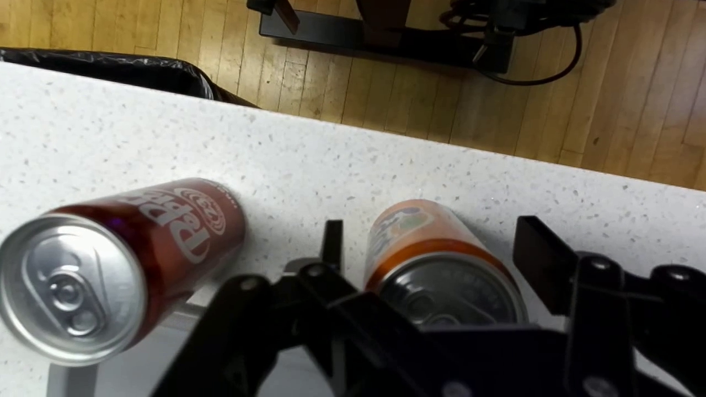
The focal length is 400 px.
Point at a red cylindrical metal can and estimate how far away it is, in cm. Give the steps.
Location: (108, 259)
Edges: (89, 201), (153, 326)
Size in pixels = sqrt((153 - 89)**2 + (326 - 201)**2) = 140 px
Real size ~ 5.2 cm
Depth = focal length * real size / size in pixels = 400 * 5.2 / 140 = 14.9 cm
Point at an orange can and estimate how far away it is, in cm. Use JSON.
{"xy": [434, 272], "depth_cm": 13.3}
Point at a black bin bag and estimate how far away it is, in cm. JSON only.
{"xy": [170, 75], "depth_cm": 61.8}
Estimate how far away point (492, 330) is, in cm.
9.8
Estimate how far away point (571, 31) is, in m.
1.016
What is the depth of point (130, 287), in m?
0.143
